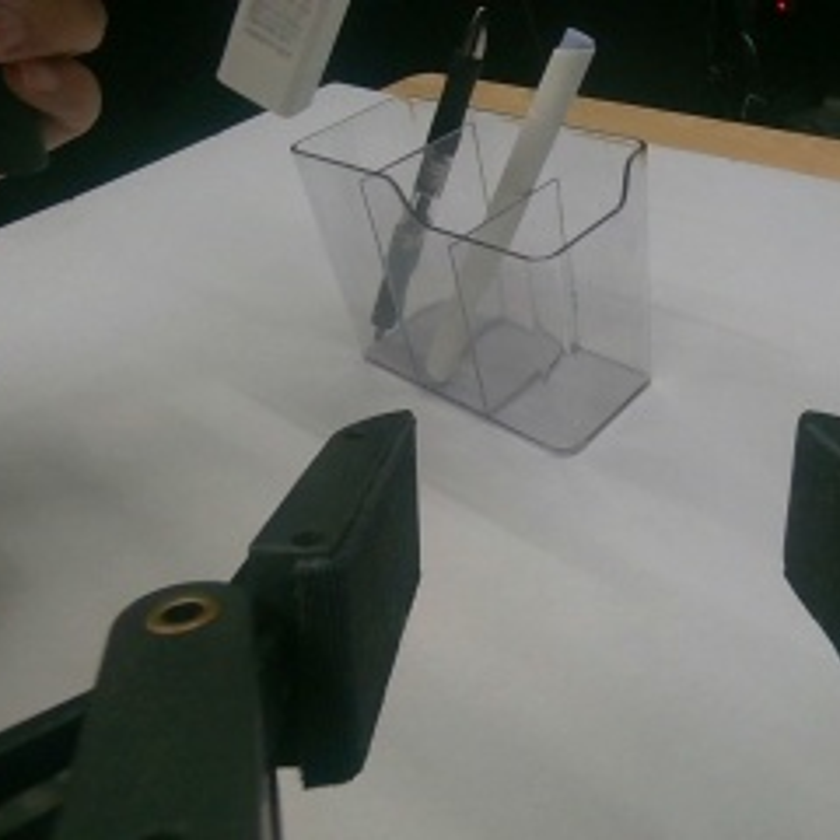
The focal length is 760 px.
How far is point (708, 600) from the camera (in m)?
0.237
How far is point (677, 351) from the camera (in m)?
0.335
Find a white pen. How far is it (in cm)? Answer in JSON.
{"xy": [558, 85], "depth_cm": 26.1}
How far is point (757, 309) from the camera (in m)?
0.351
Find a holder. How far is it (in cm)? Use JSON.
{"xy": [495, 306], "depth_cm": 26.0}
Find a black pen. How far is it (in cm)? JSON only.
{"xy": [446, 131], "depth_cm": 30.1}
